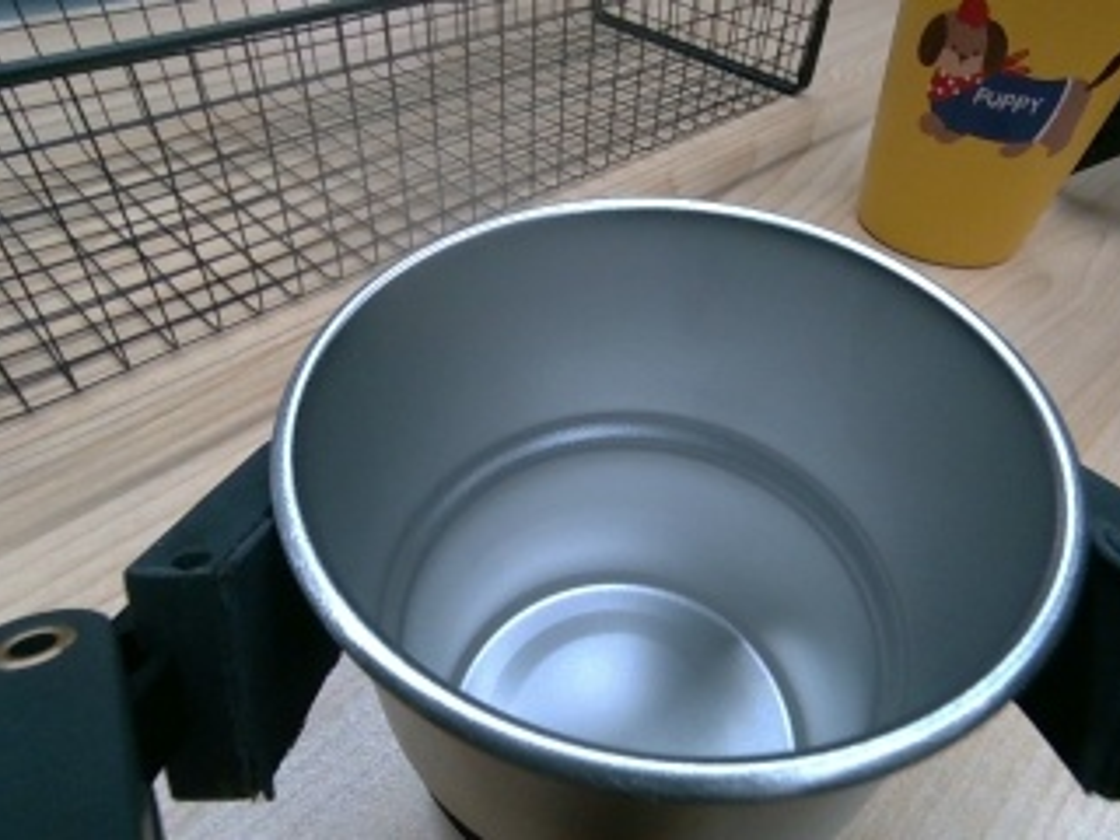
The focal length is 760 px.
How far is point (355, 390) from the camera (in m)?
0.08
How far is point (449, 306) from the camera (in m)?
0.09
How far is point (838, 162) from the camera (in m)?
0.32
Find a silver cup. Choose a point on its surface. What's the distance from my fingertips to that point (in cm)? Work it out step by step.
Where the fingertips would meet: pixel (635, 470), depth ~ 11.4 cm
Silver cup: pixel (670, 526), depth ~ 12.3 cm
Ahead = object depth - fingertip depth = 12.3 - 11.4 = 0.9 cm
Right of the fingertips ~ 0.6 cm
Down from the fingertips ~ 1.0 cm
Straight-line distance = sqrt(ahead**2 + right**2 + down**2) = sqrt(0.9**2 + 0.6**2 + 1.0**2) = 1.5 cm
